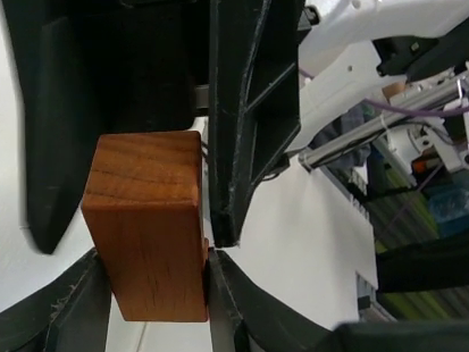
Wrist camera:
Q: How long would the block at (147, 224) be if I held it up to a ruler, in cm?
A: 6.1
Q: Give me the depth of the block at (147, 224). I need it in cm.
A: 11.6
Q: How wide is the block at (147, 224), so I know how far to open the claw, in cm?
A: 3.0
